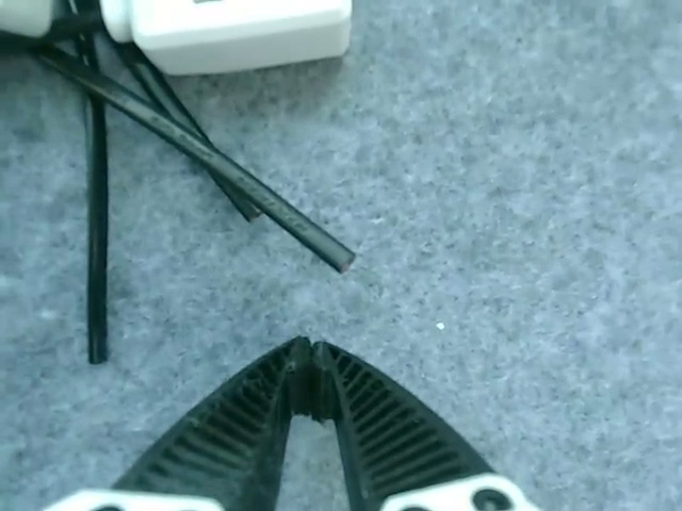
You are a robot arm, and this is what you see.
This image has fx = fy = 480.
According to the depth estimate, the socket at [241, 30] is 0.11 meters from the camera.
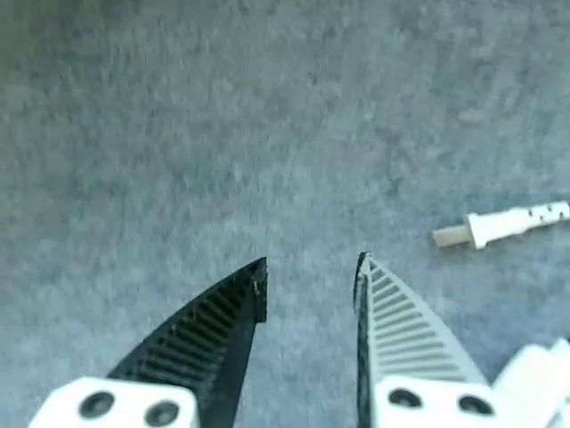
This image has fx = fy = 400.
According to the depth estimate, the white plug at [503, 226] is 0.17 meters from the camera.
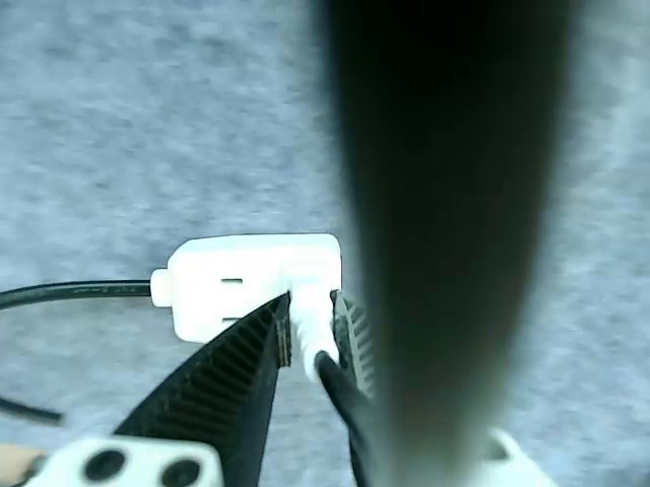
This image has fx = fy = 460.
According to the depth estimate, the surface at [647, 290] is 0.16 meters from the camera.
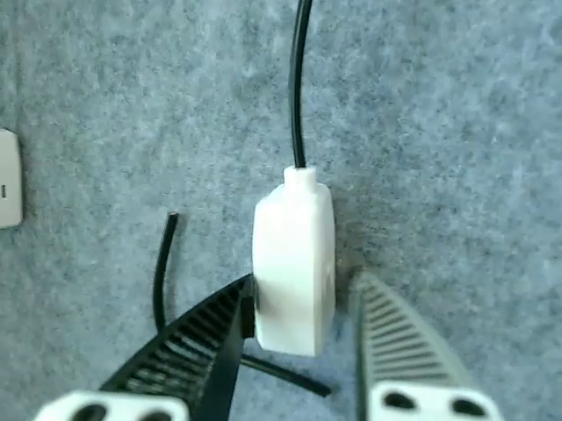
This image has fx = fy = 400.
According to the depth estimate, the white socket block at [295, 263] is 0.12 meters from the camera.
